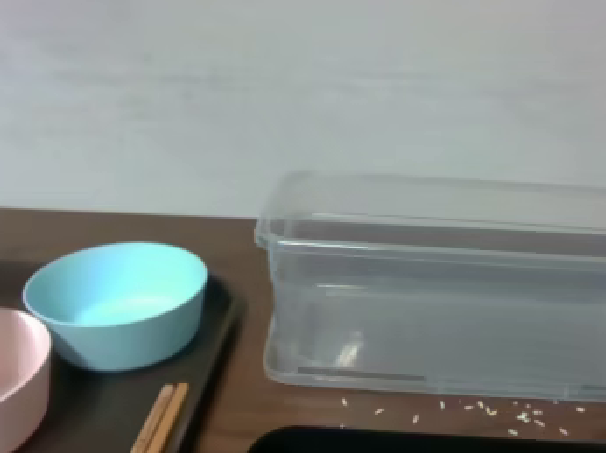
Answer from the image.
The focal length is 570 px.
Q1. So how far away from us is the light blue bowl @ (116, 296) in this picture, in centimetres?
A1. 43.1 centimetres or so.

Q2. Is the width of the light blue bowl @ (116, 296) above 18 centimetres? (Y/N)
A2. N

